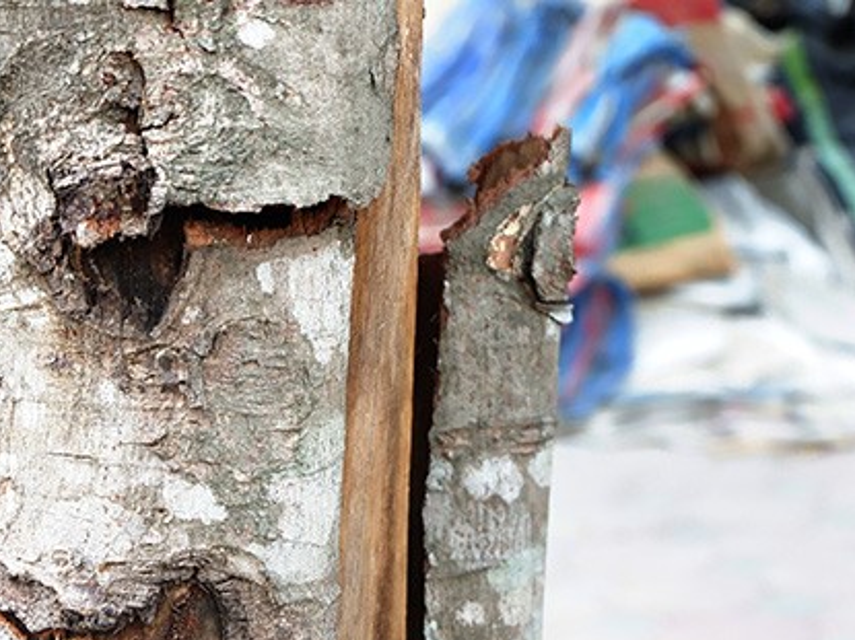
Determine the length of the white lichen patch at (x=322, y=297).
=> approximately 4.6 centimetres
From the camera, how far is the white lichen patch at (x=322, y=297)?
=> approximately 107.4 centimetres
